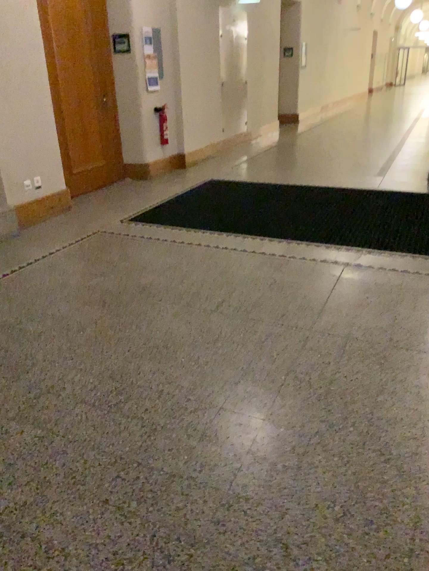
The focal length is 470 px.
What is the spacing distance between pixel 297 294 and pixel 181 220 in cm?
179

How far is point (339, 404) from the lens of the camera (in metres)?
2.03

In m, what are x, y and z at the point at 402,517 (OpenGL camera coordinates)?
(0.61, -0.77, -1.52)

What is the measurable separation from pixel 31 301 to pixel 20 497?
5.24ft

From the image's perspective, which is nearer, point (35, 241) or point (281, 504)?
point (281, 504)

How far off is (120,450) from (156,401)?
0.32 m

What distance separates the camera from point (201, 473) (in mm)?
1704

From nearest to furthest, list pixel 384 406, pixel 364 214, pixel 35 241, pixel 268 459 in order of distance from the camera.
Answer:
pixel 268 459
pixel 384 406
pixel 35 241
pixel 364 214

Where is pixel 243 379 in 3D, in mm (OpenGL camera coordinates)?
(141, -469, -2217)

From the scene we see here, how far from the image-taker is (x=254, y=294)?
9.92 ft

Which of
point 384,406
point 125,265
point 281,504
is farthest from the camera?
point 125,265

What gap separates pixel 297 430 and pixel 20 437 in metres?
1.11

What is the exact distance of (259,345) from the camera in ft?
8.11

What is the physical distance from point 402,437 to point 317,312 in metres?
1.04

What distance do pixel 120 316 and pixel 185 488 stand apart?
134cm

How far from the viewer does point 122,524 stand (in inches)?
60.1

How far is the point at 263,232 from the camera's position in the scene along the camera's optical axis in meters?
4.13

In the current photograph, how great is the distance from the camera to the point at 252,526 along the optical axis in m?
1.50

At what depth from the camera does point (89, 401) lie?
209 centimetres

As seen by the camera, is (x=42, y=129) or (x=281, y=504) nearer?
(x=281, y=504)

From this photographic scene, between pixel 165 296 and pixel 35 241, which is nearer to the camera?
pixel 165 296

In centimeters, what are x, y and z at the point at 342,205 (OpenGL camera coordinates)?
(129, 74, -475)

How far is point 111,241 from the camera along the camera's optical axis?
403cm
